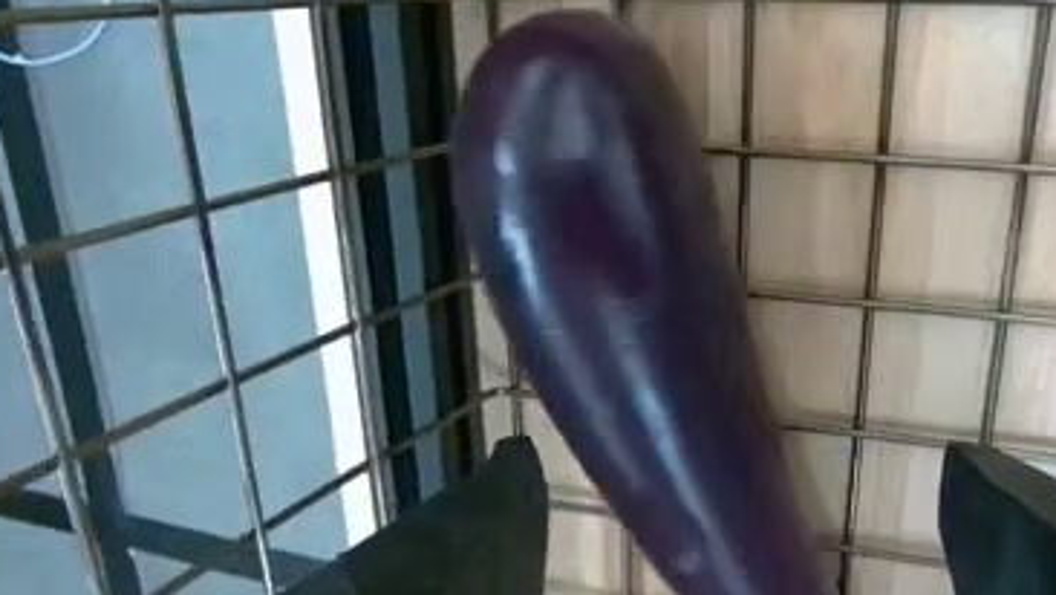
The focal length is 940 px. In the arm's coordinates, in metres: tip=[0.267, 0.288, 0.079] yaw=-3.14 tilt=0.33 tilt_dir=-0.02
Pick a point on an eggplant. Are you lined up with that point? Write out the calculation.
Eggplant: pixel (644, 353)
Going straight down, the gripper lands at: (853, 281)
Gap right in the picture ≈ -0.029 m
Gap up in the picture ≈ -0.004 m
Picture right, in the arm's axes = (cos(yaw), sin(yaw)) = (cos(-3.14), sin(-3.14)) = (-1.000, -0.002)
Picture up, in the arm's axes = (-sin(yaw), cos(yaw)) = (0.002, -1.000)
Move = gap right × picture right + gap up × picture up = -0.029 × (-1.000, -0.002) + (-0.004) × (0.002, -1.000) = (0.029, 0.004) m
New position = tip + move = (0.267, 0.288) + (0.029, 0.004) = (0.296, 0.292) m
Length of the move = √(0.029² + 0.004²) = 0.029 m
Lined up (within 0.02 m)? 0.029 ≥ 0.02, so no
